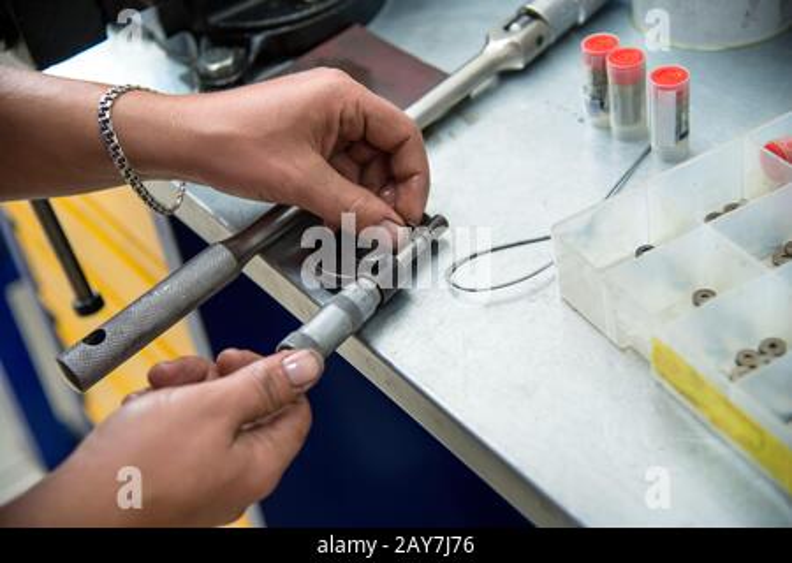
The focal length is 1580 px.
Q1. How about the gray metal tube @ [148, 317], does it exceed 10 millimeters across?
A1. Yes.

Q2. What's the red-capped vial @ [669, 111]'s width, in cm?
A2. 2.7 centimeters.

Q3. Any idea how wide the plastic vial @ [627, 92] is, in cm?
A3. 2.6 centimeters.

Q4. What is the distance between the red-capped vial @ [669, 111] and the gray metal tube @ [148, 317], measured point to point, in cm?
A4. 38.1 centimeters.

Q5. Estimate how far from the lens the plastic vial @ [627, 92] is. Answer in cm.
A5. 111.5 centimeters.

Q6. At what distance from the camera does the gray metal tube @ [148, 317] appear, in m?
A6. 1.029 meters.

